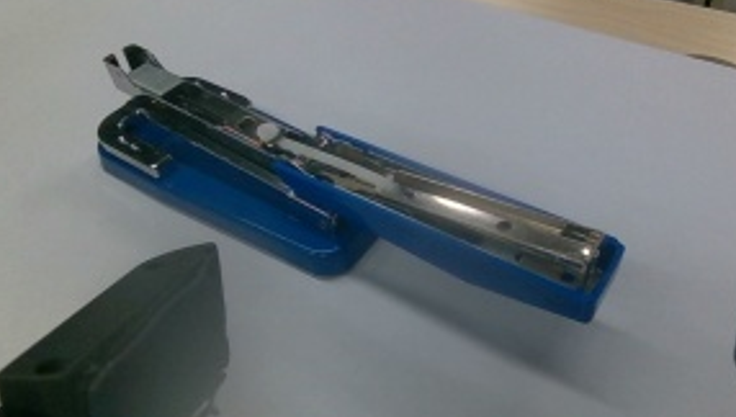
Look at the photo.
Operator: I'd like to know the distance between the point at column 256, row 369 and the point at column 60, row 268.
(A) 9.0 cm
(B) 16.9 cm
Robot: A
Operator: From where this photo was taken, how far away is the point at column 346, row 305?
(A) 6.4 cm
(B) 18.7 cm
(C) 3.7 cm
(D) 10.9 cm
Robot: B
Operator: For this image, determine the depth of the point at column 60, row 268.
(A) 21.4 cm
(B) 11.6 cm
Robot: A
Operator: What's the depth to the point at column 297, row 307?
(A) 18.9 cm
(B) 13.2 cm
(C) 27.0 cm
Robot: A
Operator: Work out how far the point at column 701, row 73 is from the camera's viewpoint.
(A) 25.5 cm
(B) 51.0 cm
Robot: A
